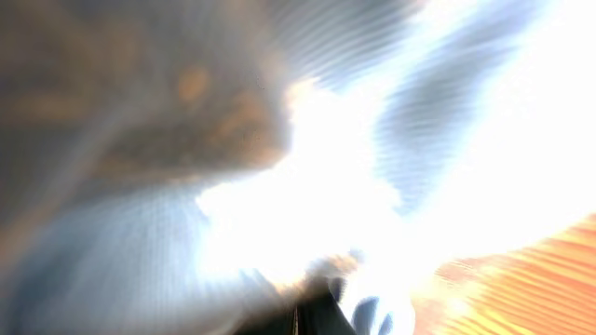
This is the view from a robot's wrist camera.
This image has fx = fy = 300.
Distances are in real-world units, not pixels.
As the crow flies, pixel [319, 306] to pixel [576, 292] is 35.5 cm.
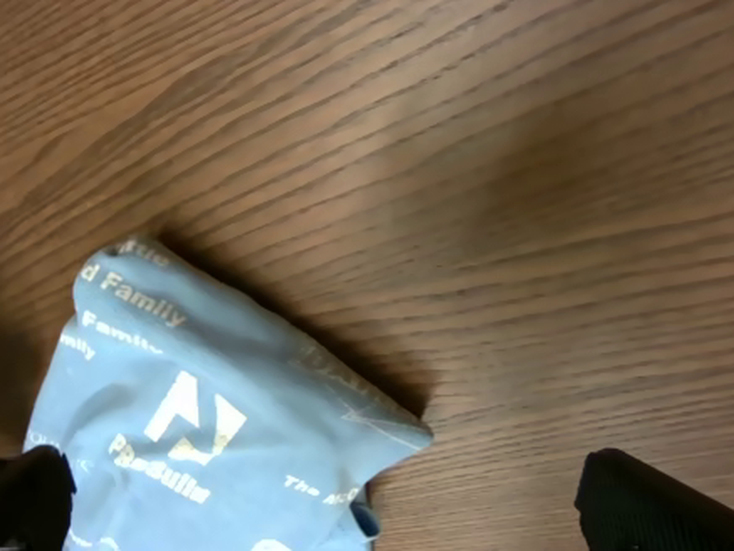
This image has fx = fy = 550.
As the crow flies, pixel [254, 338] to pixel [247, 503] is 8.3 cm.
